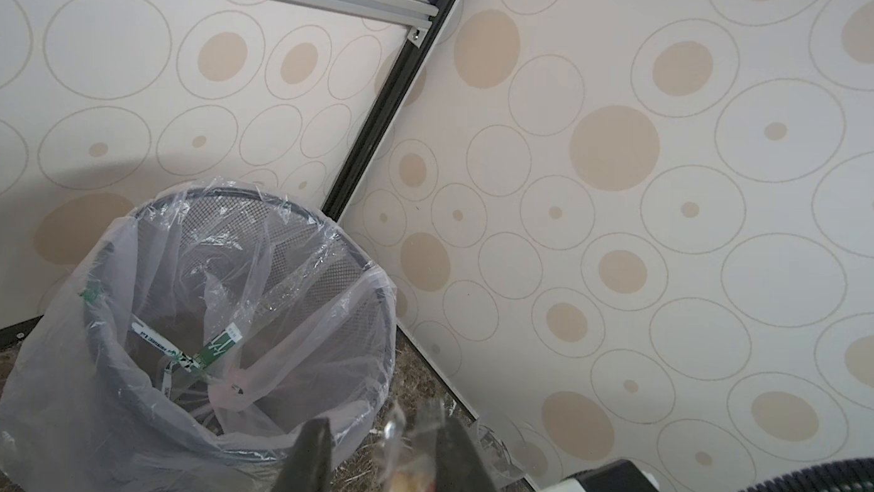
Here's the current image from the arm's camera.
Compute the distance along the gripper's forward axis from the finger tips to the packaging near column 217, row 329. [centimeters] The packaging near column 217, row 329: 26.0 cm.
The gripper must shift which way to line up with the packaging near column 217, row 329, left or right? Going by the photo, left.
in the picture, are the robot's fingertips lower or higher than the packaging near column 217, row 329 The robot's fingertips are lower in the picture.
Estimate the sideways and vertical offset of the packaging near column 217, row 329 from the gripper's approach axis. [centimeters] It's 16.4 cm left and 20.9 cm down in the gripper's frame.
